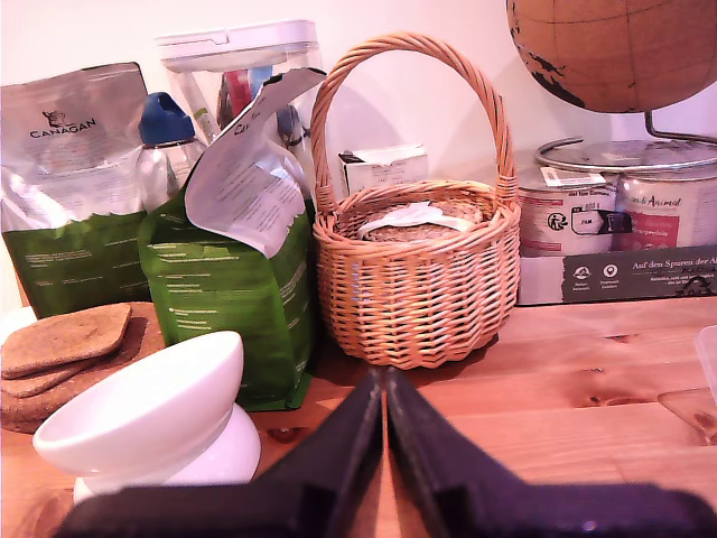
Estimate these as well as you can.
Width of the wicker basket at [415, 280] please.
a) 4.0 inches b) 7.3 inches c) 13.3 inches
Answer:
b) 7.3 inches
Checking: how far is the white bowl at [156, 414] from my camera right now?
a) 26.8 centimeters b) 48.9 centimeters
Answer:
a) 26.8 centimeters
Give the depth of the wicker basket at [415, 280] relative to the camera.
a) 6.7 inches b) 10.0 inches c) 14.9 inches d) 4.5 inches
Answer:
c) 14.9 inches
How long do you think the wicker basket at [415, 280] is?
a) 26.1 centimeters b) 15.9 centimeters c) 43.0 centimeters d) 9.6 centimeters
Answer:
a) 26.1 centimeters
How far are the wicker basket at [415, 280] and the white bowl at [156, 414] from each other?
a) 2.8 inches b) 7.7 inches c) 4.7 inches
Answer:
b) 7.7 inches
